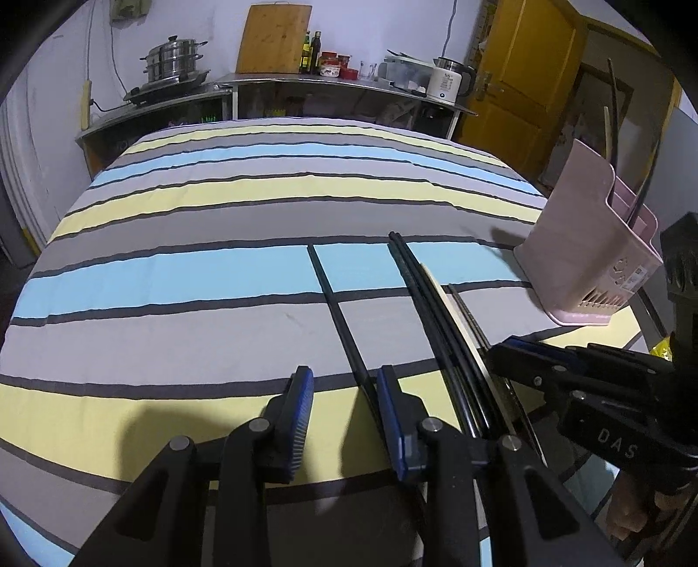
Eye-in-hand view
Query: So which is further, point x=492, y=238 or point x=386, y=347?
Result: Point x=492, y=238 is deeper.
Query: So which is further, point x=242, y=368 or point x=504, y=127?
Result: Point x=504, y=127 is deeper.
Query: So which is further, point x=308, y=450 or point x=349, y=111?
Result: Point x=349, y=111 is deeper.
